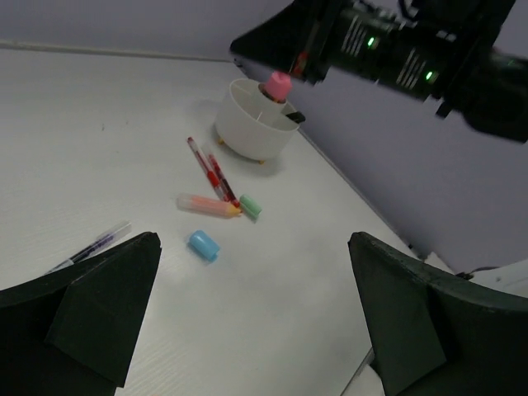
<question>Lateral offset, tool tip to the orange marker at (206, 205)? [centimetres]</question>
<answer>Left: 8.3 cm.</answer>
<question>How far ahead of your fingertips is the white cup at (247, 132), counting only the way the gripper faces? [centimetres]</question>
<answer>37.1 cm.</answer>
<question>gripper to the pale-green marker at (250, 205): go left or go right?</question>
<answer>Left.</answer>
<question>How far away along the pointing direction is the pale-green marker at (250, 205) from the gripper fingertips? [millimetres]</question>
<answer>244 mm.</answer>
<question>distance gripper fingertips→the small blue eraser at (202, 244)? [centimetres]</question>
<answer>29.6 cm.</answer>
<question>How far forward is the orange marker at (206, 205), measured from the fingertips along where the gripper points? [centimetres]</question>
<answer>22.1 cm.</answer>
